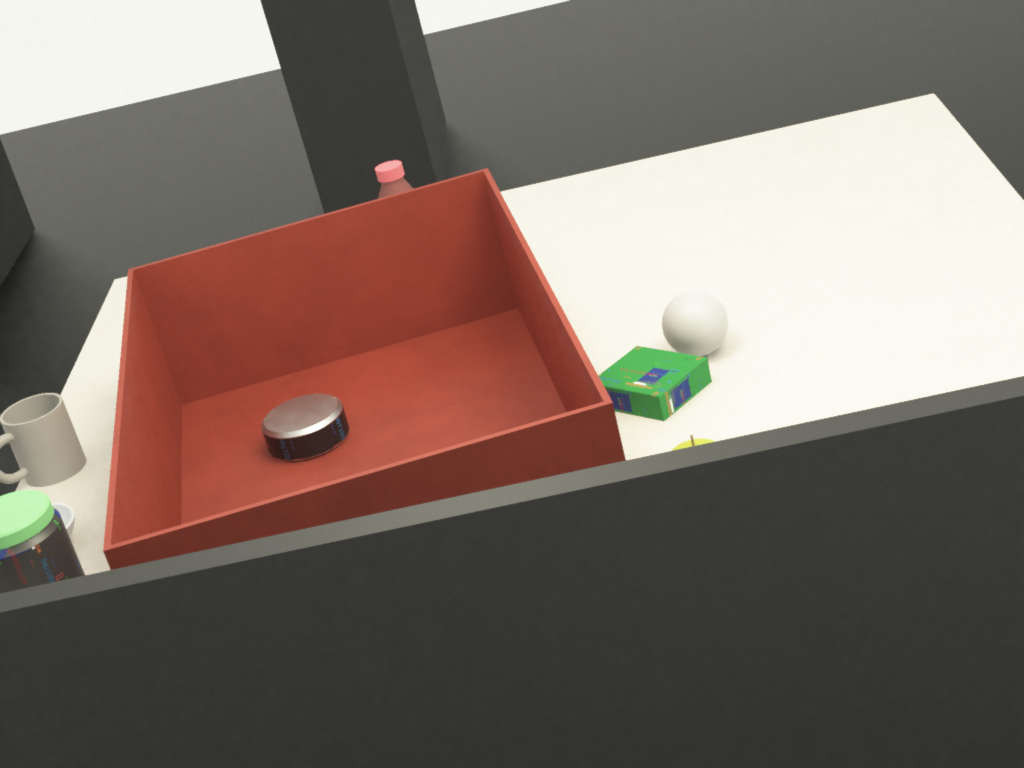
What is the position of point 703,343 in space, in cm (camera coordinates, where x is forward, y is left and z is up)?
(166.4, -18.9, 4.0)

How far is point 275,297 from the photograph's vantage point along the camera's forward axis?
183.9 cm

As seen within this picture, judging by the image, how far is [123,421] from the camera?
58.16 inches

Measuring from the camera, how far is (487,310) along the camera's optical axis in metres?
1.888

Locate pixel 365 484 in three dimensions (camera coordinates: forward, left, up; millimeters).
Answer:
(1281, 111, -76)

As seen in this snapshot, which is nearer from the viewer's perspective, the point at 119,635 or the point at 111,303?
the point at 119,635

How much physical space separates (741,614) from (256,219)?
12.359 feet

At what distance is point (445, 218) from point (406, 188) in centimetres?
6.3

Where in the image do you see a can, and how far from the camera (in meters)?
[305, 427], 1.672 meters

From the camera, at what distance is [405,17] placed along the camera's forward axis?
4.386m

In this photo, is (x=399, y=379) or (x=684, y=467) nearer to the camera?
(x=684, y=467)

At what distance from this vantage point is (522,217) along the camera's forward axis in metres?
2.146

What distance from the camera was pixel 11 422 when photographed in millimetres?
1789

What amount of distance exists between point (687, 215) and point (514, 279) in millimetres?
305

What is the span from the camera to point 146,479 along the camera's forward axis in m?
1.508

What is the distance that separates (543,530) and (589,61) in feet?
14.364

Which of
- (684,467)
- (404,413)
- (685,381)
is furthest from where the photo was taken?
(404,413)

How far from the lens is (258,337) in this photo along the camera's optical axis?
1.854m
